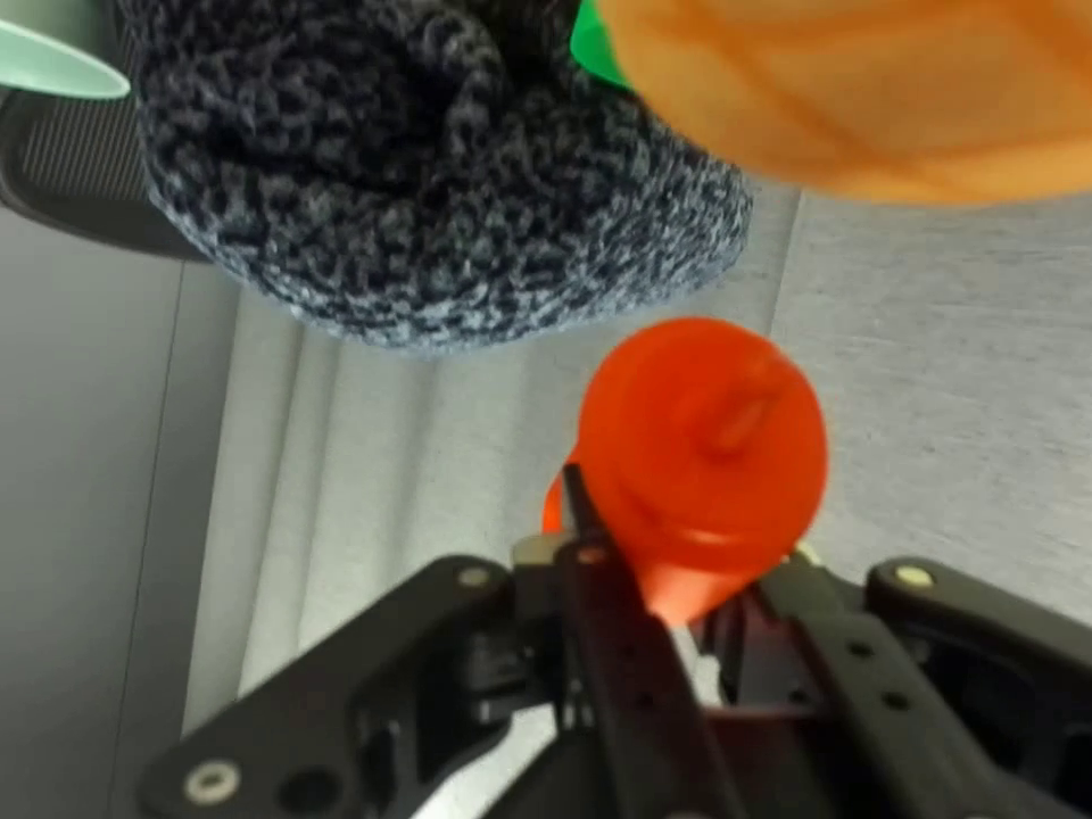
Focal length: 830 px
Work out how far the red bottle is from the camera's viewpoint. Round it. 5 inches.
